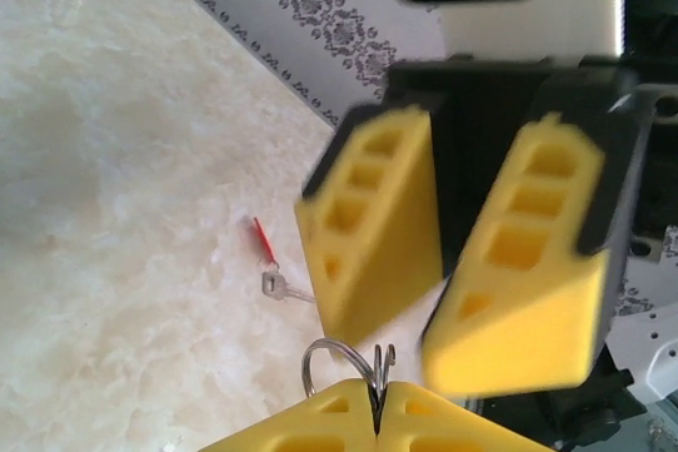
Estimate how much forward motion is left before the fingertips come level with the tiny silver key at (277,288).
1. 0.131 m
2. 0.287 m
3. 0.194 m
2.
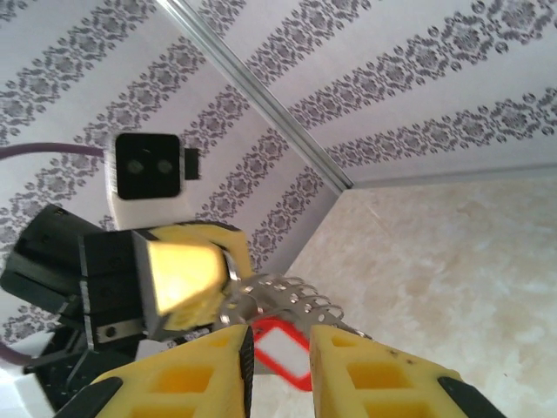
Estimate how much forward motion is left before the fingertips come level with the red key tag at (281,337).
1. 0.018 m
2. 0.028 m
2.
